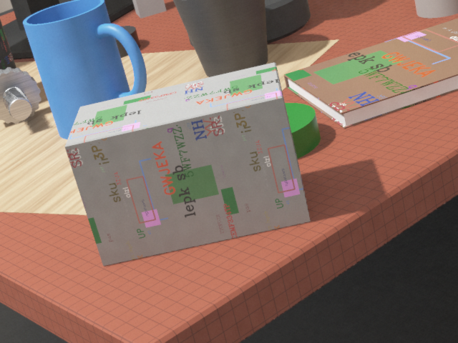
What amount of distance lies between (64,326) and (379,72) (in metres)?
0.32

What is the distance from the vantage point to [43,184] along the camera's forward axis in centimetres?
73.0

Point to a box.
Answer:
(187, 165)

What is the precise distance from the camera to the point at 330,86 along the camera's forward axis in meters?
0.74

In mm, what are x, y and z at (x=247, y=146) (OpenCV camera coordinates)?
(10, -14, 555)

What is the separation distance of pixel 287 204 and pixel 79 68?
0.907 ft

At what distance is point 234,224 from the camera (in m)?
0.57

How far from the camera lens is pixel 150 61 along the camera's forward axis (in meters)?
0.97

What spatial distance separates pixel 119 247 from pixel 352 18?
448mm

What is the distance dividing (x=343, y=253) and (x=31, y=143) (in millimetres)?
352

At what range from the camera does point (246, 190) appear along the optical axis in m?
0.57

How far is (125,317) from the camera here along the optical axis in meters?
0.52

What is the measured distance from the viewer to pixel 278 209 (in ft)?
1.87

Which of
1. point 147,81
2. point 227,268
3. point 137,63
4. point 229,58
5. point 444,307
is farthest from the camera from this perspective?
point 444,307

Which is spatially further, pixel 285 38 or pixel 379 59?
pixel 285 38

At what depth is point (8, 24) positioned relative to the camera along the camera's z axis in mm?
1243

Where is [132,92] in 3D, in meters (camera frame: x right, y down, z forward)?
(-0.076, -0.062, 0.783)

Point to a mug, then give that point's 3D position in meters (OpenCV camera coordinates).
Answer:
[81, 58], at (-0.115, -0.089, 0.777)
